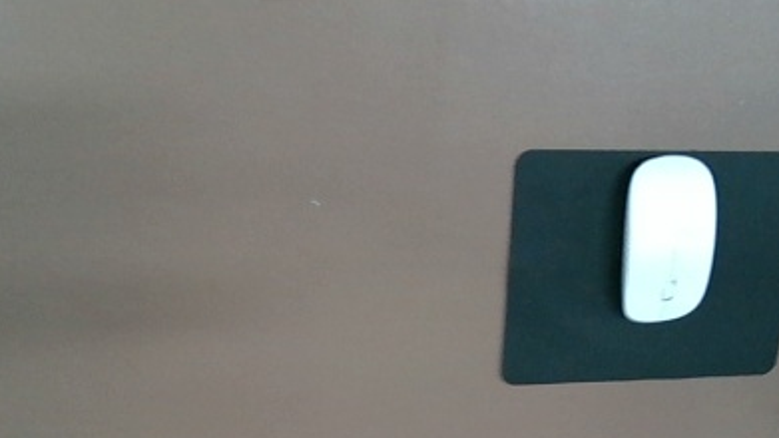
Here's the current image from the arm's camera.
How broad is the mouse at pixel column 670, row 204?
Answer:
Approx. 6.1 cm.
